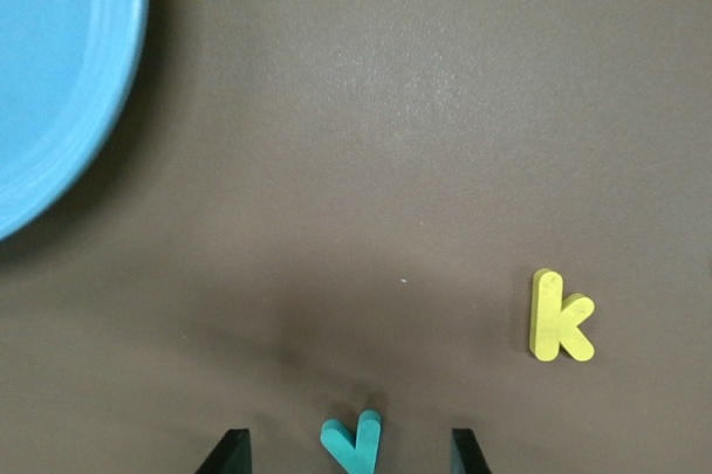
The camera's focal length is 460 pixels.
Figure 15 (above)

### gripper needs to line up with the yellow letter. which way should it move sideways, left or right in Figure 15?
right

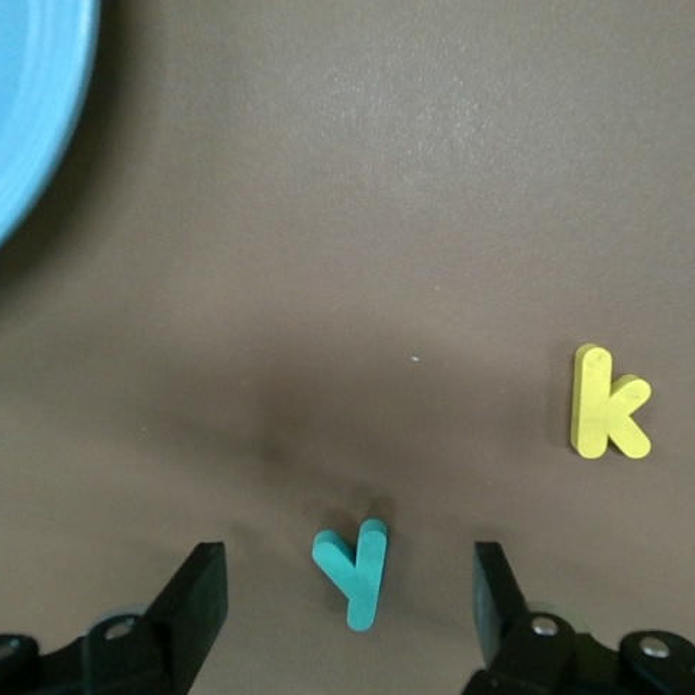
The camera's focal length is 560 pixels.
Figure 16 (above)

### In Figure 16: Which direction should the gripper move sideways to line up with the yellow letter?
right

